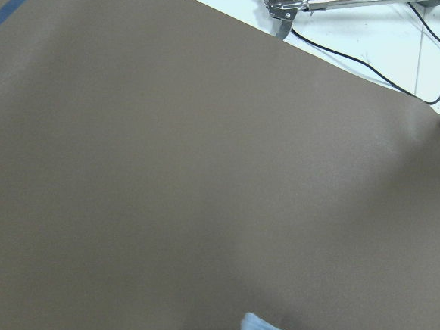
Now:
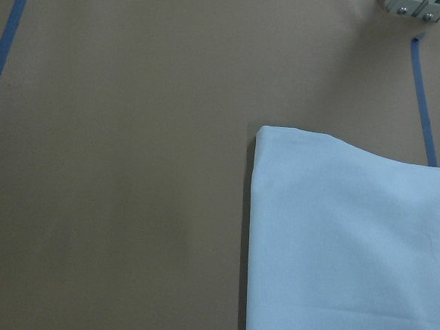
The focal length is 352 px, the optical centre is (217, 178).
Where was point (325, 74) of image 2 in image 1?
[349, 202]
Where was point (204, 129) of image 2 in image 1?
[160, 234]
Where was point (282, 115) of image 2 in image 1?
[275, 243]
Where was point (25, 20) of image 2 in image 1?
out of view
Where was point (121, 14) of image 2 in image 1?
[113, 60]
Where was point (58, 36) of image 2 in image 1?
[23, 65]
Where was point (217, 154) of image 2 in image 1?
[164, 276]
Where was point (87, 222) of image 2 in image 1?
out of view
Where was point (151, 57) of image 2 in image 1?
[127, 119]
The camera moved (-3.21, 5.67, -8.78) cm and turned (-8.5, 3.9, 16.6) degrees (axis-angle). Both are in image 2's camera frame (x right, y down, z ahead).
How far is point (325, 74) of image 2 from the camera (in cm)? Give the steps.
Same point in image 1: (349, 202)
Lens distortion: small
Without the rotation = (349, 202) rotated by (8.5, -3.9, -16.6) degrees = (317, 116)
Disparity in y = 116 - 74 = 42 px
Pixels from centre = 116 - 178 = -62 px
Depth = (focal length * move down - pixels from centre * move ahead) / disparity = (352 * 5.67 - (-62) * (-8.78)) / 42 = (1995.84 - 544.36) / 42 = 1451.48 / 42 = 34.6 cm
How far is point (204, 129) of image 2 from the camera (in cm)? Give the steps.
Same point in image 1: (160, 234)
Lens distortion: small
Without the rotation = (160, 234) rotated by (8.5, -3.9, -16.6) degrees = (147, 200)
Disparity in y = 200 - 129 = 71 px
Pixels from centre = 200 - 178 = 22 px
Depth = (focal length * move down - pixels from centre * move ahead) / disparity = (352 * 5.67 - 22 * (-8.78)) / 71 = (1995.84 - (-193.16)) / 71 = 2189 / 71 = 30.8 cm
